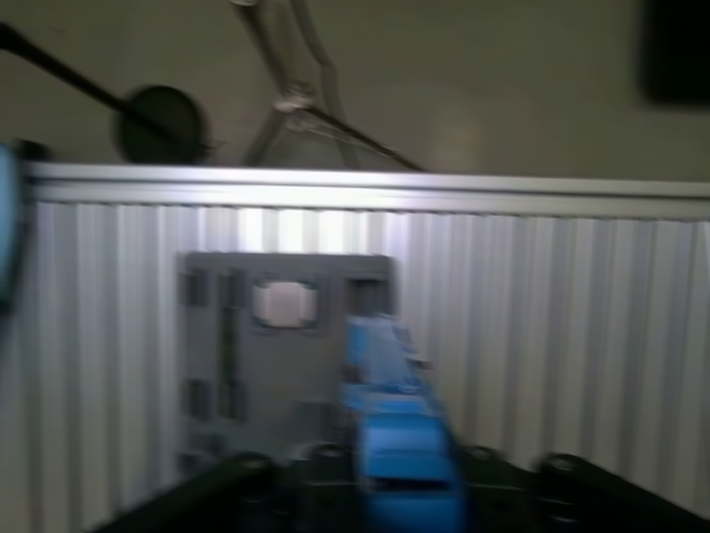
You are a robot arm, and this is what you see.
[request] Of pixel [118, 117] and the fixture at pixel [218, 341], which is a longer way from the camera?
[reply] pixel [118, 117]
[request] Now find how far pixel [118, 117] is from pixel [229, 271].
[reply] 1017 mm
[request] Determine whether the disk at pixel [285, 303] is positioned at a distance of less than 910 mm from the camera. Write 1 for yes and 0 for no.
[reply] 1
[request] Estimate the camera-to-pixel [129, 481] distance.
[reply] 451 mm
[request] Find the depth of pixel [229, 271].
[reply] 411 mm
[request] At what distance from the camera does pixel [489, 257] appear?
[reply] 444 mm
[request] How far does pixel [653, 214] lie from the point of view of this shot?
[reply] 445 mm
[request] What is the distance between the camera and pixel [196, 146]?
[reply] 1206 mm
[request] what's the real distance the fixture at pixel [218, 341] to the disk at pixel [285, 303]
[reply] 77 mm
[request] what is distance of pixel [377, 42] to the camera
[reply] 1226 mm
